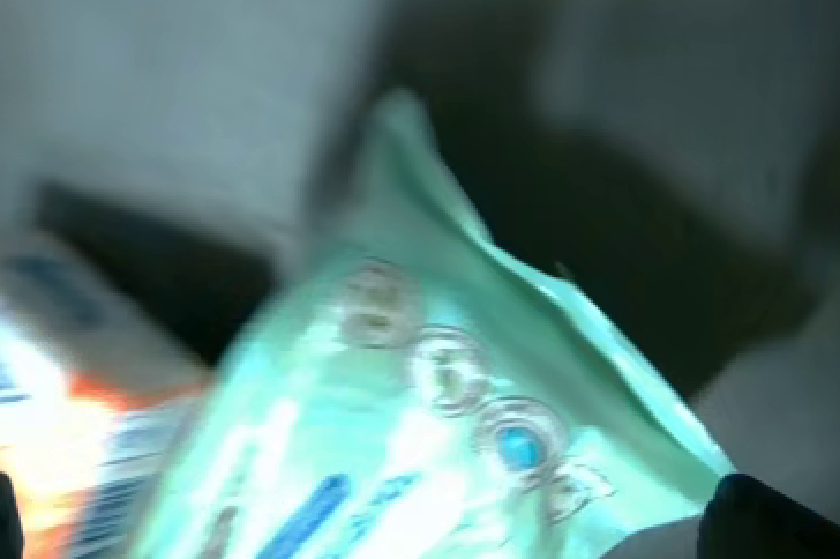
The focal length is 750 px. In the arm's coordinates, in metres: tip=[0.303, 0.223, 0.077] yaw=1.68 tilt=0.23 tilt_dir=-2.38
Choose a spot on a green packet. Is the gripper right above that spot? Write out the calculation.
Green packet: pixel (444, 437)
Spot straight below the gripper: (376, 399)
Error right in the image ≈ 0.011 m
Error up in the image ≈ -0.006 m
Image right, in the arm's axes = (cos(yaw), sin(yaw)) = (cos(1.68), sin(1.68)) = (-0.109, 0.994)
Image up, in the arm's axes = (-sin(yaw), cos(yaw)) = (-0.994, -0.109)
Move = error right × image right + error up × image up = 0.011 × (-0.109, 0.994) + (-0.006) × (-0.994, -0.109) = (0.005, 0.012) m
Target = tip + move = (0.303, 0.223) + (0.005, 0.012) = (0.308, 0.235) m
Distance to move = √(0.005² + 0.012²) = 0.013 m
Lined up (within 0.02 m)? 0.013 < 0.02, so yes
